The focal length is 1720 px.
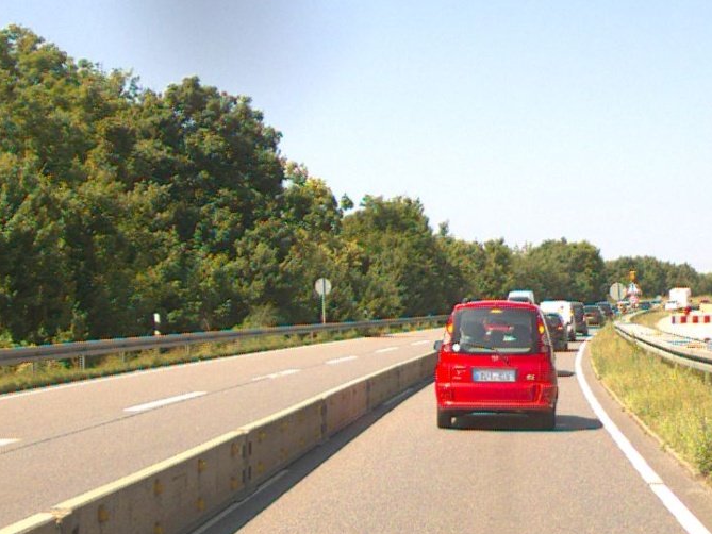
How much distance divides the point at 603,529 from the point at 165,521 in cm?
335

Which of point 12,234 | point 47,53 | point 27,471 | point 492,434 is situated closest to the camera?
point 27,471

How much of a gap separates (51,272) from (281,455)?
33.4 m

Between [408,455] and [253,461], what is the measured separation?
3.76m

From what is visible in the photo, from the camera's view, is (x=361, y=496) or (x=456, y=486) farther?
(x=456, y=486)

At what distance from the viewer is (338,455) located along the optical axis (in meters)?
18.3

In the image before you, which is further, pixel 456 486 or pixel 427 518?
pixel 456 486

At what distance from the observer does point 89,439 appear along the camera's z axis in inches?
812

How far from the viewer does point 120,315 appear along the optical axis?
58849mm

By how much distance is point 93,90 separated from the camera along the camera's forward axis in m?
70.3

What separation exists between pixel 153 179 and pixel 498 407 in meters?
50.9

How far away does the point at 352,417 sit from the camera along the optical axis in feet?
77.4

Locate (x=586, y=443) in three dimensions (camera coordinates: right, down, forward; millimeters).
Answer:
(2738, 1996, 20211)

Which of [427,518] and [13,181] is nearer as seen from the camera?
[427,518]

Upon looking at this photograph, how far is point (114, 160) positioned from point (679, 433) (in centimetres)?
5225

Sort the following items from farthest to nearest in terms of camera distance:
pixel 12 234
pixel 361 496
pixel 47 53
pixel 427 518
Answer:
1. pixel 47 53
2. pixel 12 234
3. pixel 361 496
4. pixel 427 518

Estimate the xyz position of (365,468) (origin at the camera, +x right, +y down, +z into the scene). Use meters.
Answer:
(0.10, 1.89, 16.89)

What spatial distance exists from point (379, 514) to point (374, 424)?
1033 centimetres

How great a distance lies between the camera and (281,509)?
13336 millimetres

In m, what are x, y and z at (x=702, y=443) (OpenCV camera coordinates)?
(3.34, 1.62, 16.30)

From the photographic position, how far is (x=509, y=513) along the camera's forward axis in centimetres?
1315

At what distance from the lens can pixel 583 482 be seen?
51.4ft

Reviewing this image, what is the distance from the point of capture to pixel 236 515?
42.9 feet
